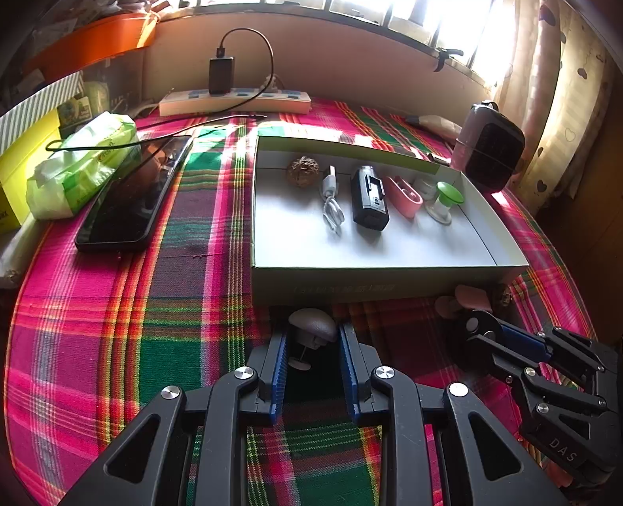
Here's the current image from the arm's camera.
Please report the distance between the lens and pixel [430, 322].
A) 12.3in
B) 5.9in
B
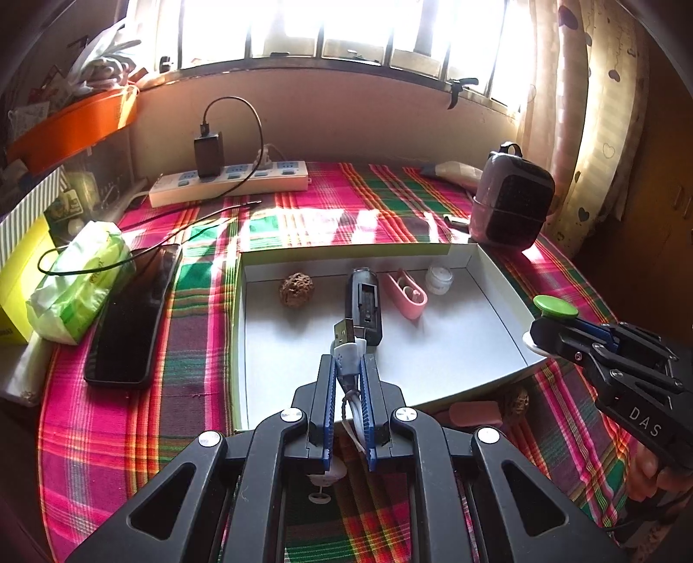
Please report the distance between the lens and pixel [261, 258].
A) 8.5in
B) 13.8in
A
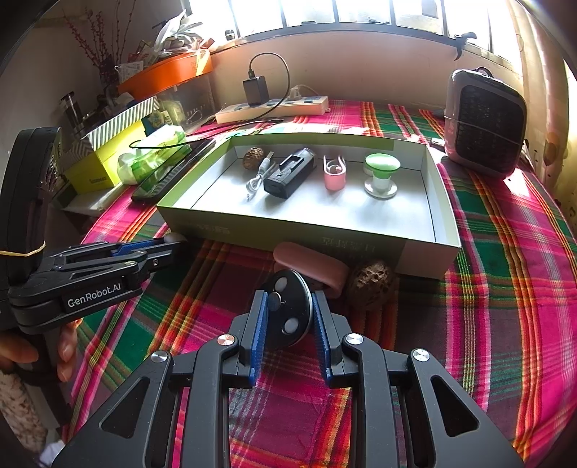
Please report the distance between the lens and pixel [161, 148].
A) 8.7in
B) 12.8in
B
